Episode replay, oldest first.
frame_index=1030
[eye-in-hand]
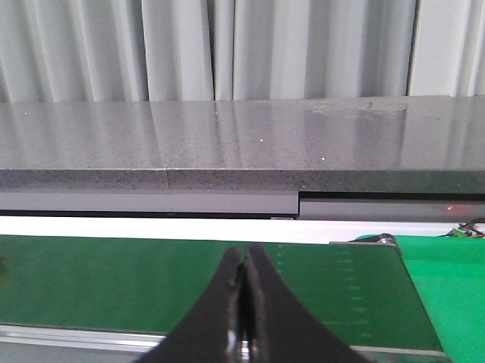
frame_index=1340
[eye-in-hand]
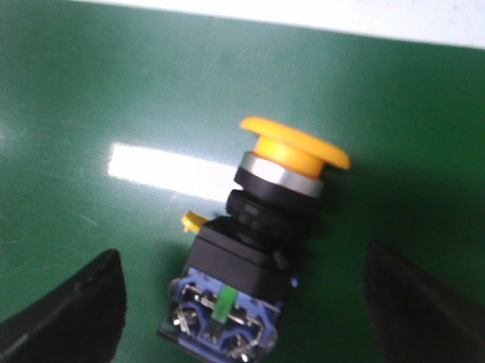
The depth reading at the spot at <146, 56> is 158 mm.
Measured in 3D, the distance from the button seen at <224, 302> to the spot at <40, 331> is 57 mm.
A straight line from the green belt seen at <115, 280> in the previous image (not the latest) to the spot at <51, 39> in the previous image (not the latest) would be 1069 mm long.
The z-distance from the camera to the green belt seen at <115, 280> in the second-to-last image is 394 mm.
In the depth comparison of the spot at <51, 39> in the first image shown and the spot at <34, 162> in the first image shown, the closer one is the spot at <34, 162> in the first image shown.
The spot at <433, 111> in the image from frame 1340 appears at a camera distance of 138 mm.
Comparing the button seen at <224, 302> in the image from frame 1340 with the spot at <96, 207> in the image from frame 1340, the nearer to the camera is the button seen at <224, 302> in the image from frame 1340.
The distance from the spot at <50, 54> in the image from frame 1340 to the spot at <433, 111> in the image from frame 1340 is 160 mm.
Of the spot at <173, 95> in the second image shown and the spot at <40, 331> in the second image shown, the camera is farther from the spot at <173, 95> in the second image shown.
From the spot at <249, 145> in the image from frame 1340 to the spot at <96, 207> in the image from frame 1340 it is 69 mm.
